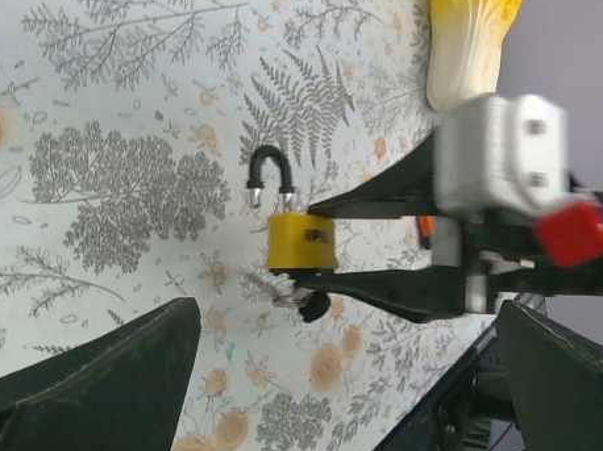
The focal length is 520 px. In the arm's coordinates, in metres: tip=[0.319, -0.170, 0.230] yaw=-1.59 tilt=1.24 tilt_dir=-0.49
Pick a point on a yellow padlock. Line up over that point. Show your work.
Yellow padlock: at (300, 237)
Where the gripper would land: (41, 309)
Gap right in the picture ≈ 0.109 m
Gap up in the picture ≈ 0.045 m
Picture right, in the arm's axes = (cos(yaw), sin(yaw)) = (cos(-1.59), sin(-1.59)) = (-0.019, -1.000)
Picture up, in the arm's axes = (-sin(yaw), cos(yaw)) = (1.000, -0.019)
Move = gap right · picture right + gap up · picture up = 0.109 · (-0.019, -1.000) + 0.045 · (1.000, -0.019) = (0.043, -0.110) m
Goal = tip + move = (0.319, -0.170) + (0.043, -0.110) = (0.362, -0.280) m
Distance to move = √(0.043² + (-0.110)²) = 0.118 m
Already lined up (within 0.02 m)? 0.118 ≥ 0.02, so no
